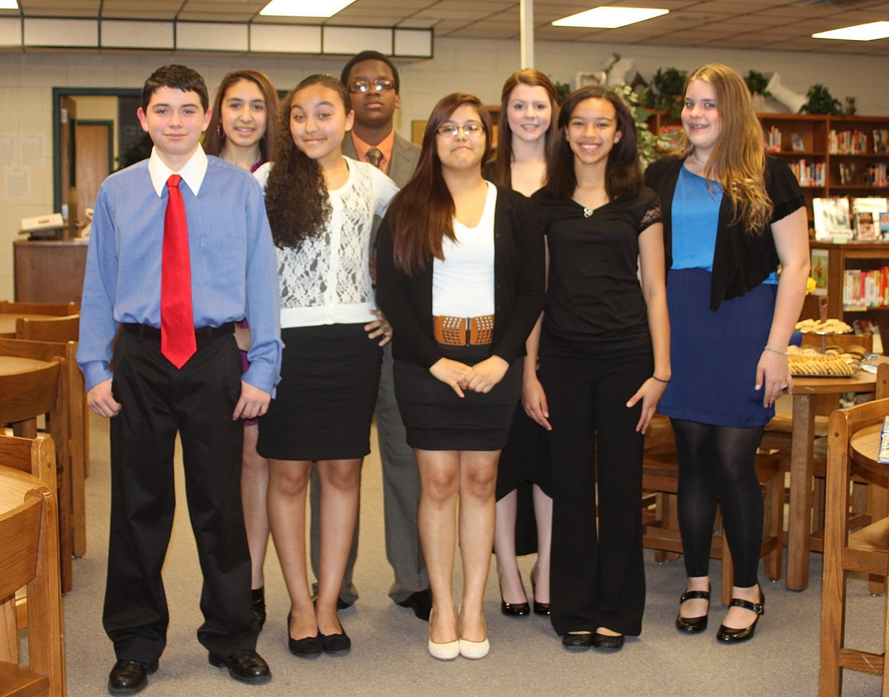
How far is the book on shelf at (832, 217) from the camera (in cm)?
759.4
